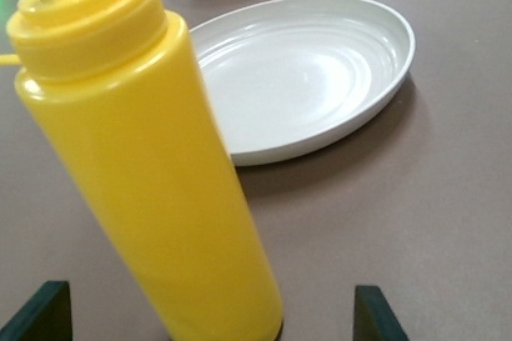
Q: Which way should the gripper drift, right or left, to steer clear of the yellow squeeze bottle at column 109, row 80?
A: right
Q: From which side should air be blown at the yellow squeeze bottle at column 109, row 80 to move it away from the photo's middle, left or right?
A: right
